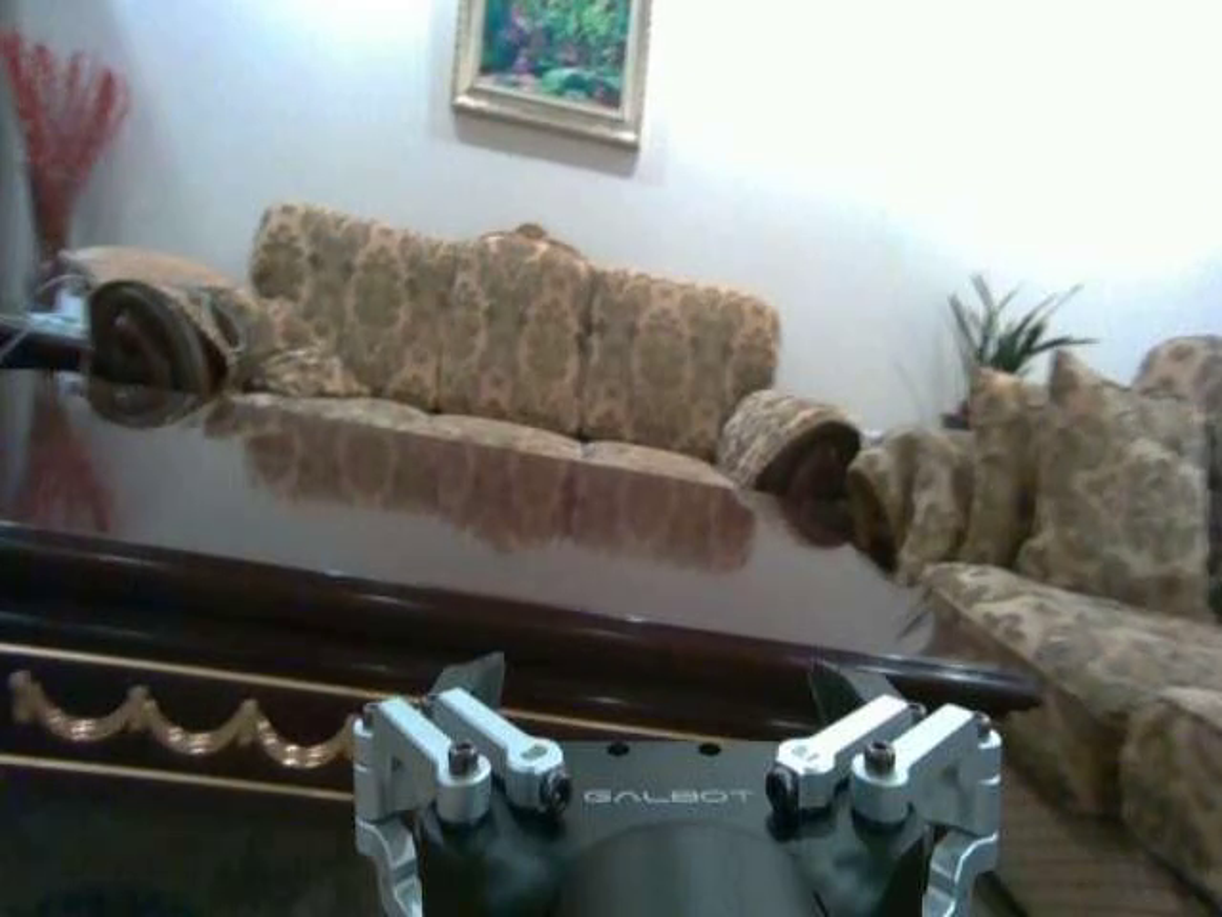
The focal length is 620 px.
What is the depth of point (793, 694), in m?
0.655
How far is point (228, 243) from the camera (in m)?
2.652
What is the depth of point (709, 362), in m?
2.440
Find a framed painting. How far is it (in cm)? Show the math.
Pixel: (558, 65)
Endpoints: (457, 62), (644, 73)
Size in pixels = sqrt((644 - 457)^2 + (73 - 62)^2) = 187 px
Real size: about 79.2 cm
Depth = focal length * real size / size in pixels = 620 * 79.2 / 187 = 262.6 cm
